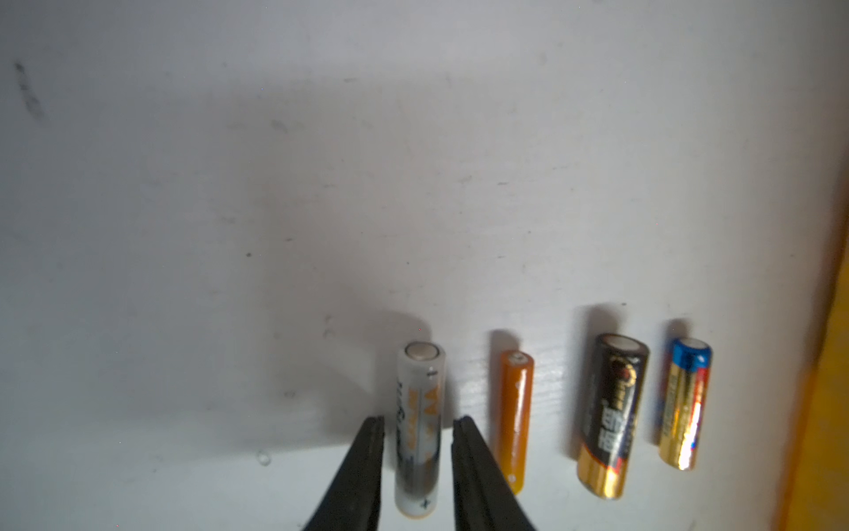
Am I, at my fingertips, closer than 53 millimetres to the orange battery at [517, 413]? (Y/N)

Y

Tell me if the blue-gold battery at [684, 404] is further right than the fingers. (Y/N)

Y

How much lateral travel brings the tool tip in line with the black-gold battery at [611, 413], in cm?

5.9 right

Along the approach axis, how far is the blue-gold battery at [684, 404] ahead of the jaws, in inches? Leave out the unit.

0.2

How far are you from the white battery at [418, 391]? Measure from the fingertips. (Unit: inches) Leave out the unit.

0.9

